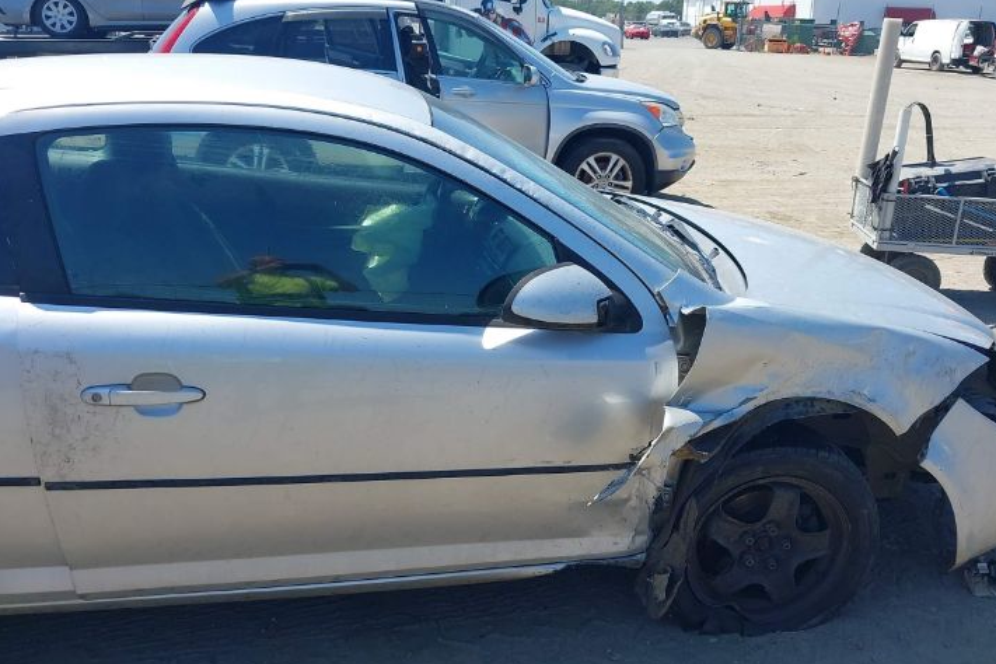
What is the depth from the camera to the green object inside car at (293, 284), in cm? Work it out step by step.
Opposite edges: (221, 282), (349, 286)
Real size across the line of sight ≈ 35.3 cm
Size in the image = √((349 - 221)² + (286 - 282)²) = 128 px
Focal length ≈ 950 px
Distance from the camera = focal length · real size / size in the image = 950 · 35.3 / 128 = 262.0 cm
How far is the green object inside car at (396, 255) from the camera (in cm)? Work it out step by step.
Opposite edges: (427, 197), (387, 302)
Real size across the line of sight ≈ 32.5 cm
Size in the image = √((427 - 387)² + (302 - 197)²) = 112 px
Distance from the camera = focal length · real size / size in the image = 950 · 32.5 / 112 = 275.7 cm
